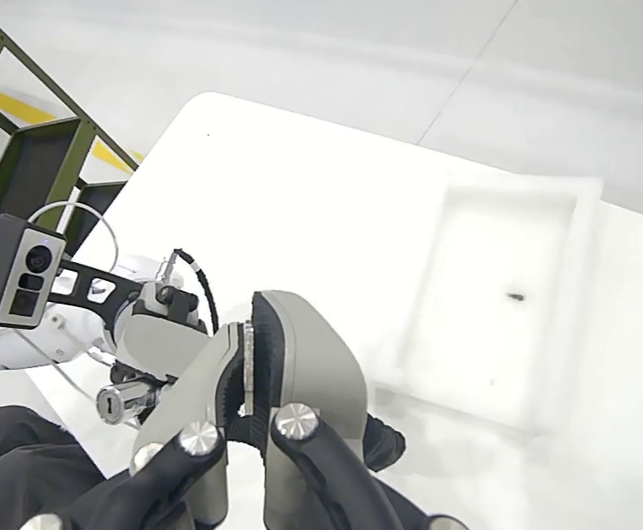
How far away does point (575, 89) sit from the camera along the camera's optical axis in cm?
127.1

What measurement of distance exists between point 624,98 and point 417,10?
72.9 centimetres

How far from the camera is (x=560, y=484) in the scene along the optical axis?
372 millimetres

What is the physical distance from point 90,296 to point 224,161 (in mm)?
410

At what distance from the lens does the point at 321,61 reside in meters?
1.586

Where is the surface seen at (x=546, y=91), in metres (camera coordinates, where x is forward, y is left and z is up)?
(1.293, -0.622, 0.483)

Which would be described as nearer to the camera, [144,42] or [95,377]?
[95,377]

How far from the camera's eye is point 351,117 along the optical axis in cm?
144.0

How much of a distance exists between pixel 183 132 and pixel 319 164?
0.285m

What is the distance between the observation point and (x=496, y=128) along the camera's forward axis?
128.4cm

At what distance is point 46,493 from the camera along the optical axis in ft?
2.273

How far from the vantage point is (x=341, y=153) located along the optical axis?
605 mm

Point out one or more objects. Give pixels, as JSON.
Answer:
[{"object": "keyhole", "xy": [110, 405]}]

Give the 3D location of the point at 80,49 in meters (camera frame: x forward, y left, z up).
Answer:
(2.149, 1.272, 1.150)

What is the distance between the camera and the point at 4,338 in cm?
32.8

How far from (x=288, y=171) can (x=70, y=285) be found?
1.268 feet

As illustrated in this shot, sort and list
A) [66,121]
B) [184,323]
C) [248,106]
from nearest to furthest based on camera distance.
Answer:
1. [184,323]
2. [248,106]
3. [66,121]

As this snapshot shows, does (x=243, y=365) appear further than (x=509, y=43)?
No
